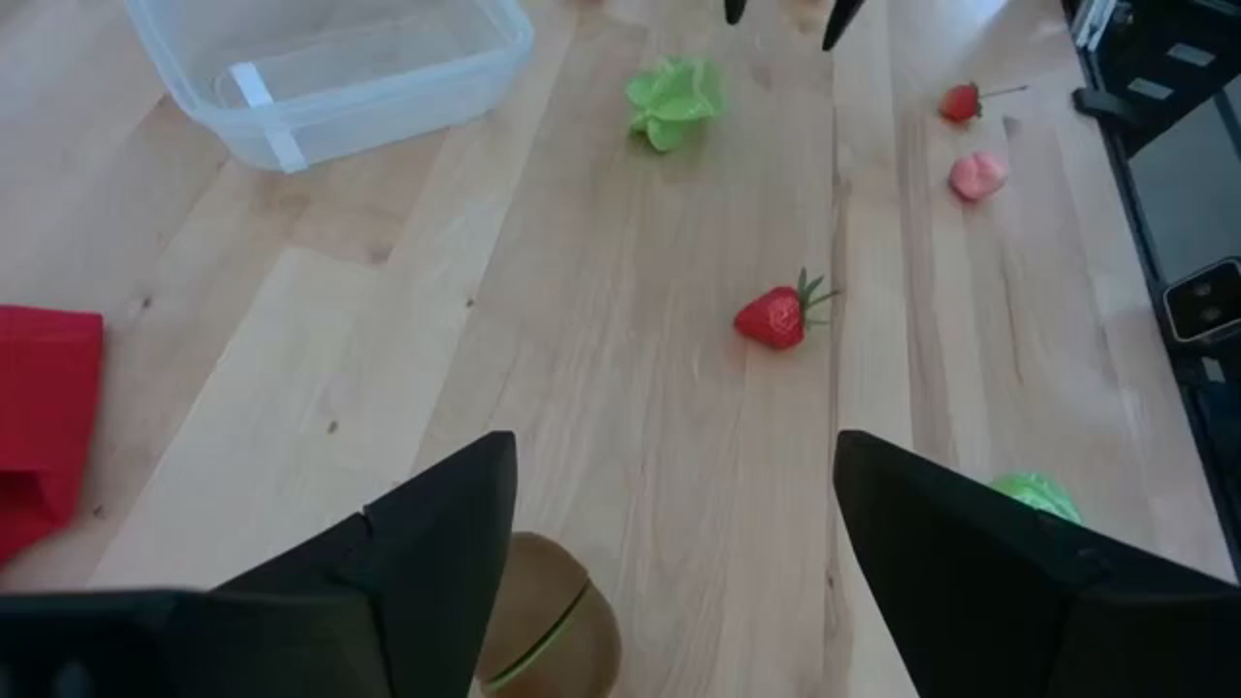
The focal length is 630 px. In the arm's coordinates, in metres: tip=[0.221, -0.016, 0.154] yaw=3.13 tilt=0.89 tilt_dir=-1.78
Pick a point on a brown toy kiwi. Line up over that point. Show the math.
Brown toy kiwi: at (549, 658)
Spot straight below the gripper: (574, 586)
Error right in the picture ≈ -0.007 m
Error up in the picture ≈ -0.022 m
Picture right, in the arm's axes = (cos(yaw), sin(yaw)) = (cos(3.13), sin(3.13)) = (-1.000, 0.012)
Picture up, in the arm's axes = (-sin(yaw), cos(yaw)) = (-0.012, -1.000)
Move = error right * picture right + error up * picture up = -0.007 * (-1.000, 0.012) + (-0.022) * (-0.012, -1.000) = (0.007, 0.022) m
Goal = tip + move = (0.221, -0.016) + (0.007, 0.022) = (0.228, 0.006) m
Distance to move = sqrt(0.007^2 + 0.022^2) = 0.023 m
Lined up before moving (within 0.02 m)? 0.023 >= 0.02, so no
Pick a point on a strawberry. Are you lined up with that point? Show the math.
Strawberry: at (772, 320)
Spot straight below the gripper: (574, 586)
Error right in the picture ≈ 0.097 m
Error up in the picture ≈ 0.132 m
Picture right, in the arm's axes = (cos(yaw), sin(yaw)) = (cos(3.13), sin(3.13)) = (-1.000, 0.012)
Picture up, in the arm's axes = (-sin(yaw), cos(yaw)) = (-0.012, -1.000)
Move = error right * picture right + error up * picture up = 0.097 * (-1.000, 0.012) + 0.132 * (-0.012, -1.000) = (-0.099, -0.131) m
Goal = tip + move = (0.221, -0.016) + (-0.099, -0.131) = (0.122, -0.147) m
Distance to move = sqrt((-0.099)^2 + (-0.131)^2) = 0.164 m
Lined up (within 0.02 m)? 0.164 >= 0.02, so no
